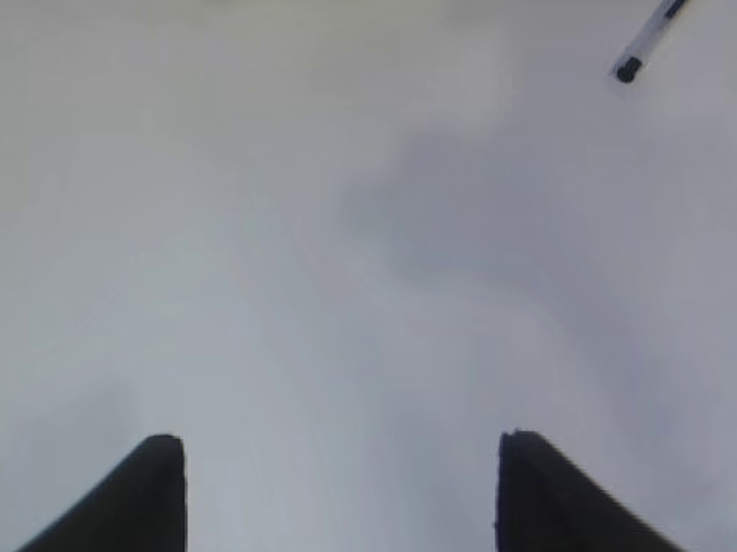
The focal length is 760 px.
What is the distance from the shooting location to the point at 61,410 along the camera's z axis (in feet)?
1.082

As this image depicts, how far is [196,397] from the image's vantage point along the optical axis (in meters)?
0.331

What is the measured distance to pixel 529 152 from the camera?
0.357 m

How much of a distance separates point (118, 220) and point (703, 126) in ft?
0.891

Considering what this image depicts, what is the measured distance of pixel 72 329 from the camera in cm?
33.8

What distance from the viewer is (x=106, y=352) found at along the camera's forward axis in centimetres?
33.6

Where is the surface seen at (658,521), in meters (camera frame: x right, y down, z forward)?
(0.118, 0.101, 0.321)

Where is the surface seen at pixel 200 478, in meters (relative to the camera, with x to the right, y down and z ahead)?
(-0.072, 0.087, 0.324)

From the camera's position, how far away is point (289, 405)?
331 millimetres

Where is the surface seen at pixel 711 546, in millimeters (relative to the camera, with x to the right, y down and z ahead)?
(139, 110, 319)

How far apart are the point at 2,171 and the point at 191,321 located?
0.384 feet

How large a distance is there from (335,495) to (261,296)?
9.2cm

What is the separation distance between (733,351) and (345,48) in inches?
8.69

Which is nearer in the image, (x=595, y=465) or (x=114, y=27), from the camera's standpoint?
(x=595, y=465)

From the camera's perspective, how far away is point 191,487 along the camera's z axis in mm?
323

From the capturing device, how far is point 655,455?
1.072ft

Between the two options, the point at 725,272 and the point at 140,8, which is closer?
the point at 725,272

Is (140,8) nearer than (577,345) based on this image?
No

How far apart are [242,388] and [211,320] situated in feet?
0.111

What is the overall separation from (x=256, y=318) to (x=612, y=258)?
6.30 inches

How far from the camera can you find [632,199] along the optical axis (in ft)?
1.156
